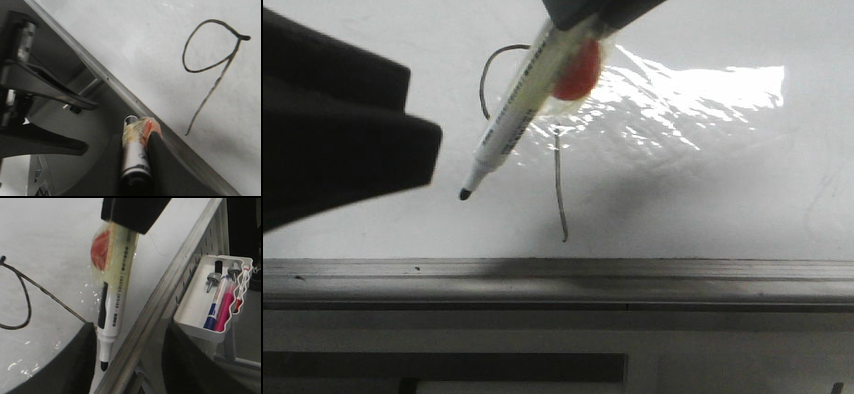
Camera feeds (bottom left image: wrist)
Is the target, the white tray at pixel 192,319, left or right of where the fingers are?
right
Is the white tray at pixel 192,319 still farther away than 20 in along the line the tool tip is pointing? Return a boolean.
false
